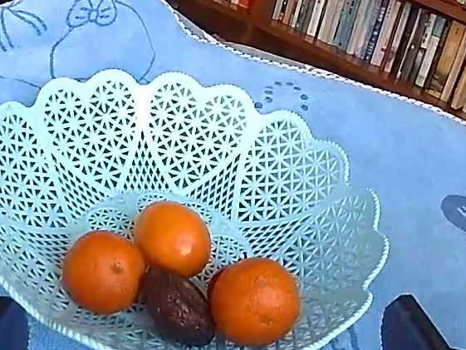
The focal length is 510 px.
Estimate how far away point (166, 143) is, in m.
0.340
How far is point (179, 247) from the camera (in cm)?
24.7
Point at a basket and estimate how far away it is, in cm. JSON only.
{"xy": [41, 155], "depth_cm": 29.1}
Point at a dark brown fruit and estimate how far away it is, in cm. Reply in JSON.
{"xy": [178, 307], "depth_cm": 21.9}
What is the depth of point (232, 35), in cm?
177.2
